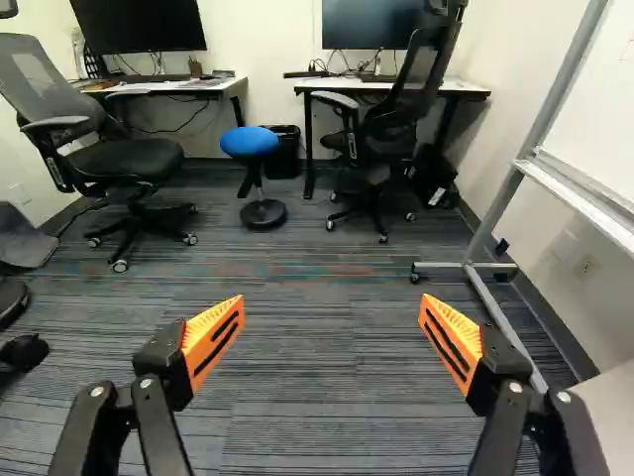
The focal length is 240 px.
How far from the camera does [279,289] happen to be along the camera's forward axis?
4.082ft

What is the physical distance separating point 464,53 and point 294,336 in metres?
2.274

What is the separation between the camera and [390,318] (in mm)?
1114

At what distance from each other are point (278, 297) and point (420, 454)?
0.820 meters

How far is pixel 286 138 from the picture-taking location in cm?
198.3

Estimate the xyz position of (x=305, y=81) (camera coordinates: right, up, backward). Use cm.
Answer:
(-13.1, 114.1, -160.3)

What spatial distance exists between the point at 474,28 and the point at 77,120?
93.03 inches

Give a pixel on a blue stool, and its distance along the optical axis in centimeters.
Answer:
(250, 143), 124.5 centimeters

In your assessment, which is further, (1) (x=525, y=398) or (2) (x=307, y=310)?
(2) (x=307, y=310)

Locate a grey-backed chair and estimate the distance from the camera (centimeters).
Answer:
[124, 170], 108.4 centimeters

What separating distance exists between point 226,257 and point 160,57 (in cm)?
163.6

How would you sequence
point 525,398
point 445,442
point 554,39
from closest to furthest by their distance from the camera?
point 525,398, point 445,442, point 554,39

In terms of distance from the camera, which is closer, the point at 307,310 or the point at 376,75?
the point at 307,310

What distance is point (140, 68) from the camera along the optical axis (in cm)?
181.3

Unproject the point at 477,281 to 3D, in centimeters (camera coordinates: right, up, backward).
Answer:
(75.2, -15.6, -115.2)

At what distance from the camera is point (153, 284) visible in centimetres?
126.4

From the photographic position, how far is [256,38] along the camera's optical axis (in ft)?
5.617

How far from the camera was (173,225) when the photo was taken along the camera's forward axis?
64.91 inches

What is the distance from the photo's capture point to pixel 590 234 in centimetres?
88.0

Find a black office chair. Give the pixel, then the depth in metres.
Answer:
[381,128], 1.166 metres
